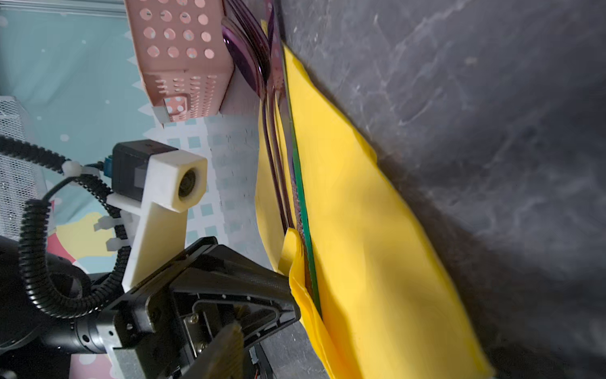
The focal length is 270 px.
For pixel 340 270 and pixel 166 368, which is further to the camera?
pixel 166 368

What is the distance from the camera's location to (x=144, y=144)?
7.13 inches

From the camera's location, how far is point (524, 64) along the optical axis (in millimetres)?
50

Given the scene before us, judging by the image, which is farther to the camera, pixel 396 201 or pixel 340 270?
pixel 340 270

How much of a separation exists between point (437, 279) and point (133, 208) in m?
0.172

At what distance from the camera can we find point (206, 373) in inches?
2.87

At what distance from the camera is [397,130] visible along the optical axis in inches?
3.36

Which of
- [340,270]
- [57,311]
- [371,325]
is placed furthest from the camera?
[57,311]

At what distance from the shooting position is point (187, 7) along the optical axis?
0.261 metres

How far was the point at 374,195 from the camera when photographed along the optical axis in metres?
0.098

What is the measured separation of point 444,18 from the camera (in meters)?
0.064

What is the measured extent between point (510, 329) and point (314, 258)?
110 millimetres

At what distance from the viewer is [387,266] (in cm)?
9.5

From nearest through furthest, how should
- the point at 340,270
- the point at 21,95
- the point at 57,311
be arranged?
the point at 340,270 → the point at 57,311 → the point at 21,95

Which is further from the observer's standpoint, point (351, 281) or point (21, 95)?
point (21, 95)

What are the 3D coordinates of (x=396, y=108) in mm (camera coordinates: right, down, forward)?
(30, -24, 84)

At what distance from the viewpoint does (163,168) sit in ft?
0.541

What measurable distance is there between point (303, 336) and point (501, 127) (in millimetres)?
220

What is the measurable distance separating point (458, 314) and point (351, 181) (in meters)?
0.057

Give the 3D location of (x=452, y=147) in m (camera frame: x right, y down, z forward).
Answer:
(0.039, -0.010, 0.068)

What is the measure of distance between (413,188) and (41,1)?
937 mm

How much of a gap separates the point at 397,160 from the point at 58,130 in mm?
851

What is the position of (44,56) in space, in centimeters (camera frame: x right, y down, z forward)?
(-59.5, -28.8, 67.5)
